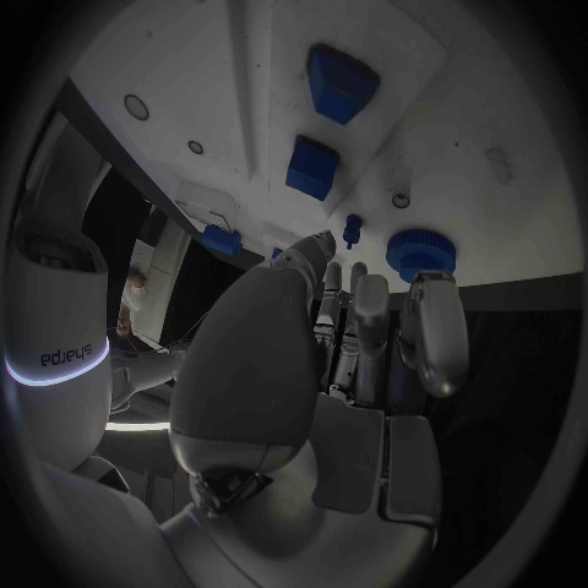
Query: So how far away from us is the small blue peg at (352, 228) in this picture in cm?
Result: ~12.0 centimetres.
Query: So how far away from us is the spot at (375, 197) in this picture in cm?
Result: ~9.2 centimetres.
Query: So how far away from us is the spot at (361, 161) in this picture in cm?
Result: ~6.5 centimetres.
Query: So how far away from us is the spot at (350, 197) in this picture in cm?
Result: ~10.2 centimetres.
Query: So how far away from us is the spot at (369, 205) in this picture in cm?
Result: ~10.1 centimetres.
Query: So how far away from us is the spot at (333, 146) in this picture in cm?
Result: ~6.4 centimetres.
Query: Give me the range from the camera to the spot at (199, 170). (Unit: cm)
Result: ~11.7 centimetres.
